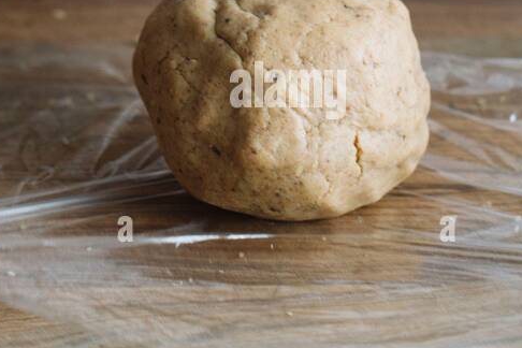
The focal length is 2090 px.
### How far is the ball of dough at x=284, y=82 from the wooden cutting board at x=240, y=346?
12.6 cm

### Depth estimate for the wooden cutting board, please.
83.0 cm

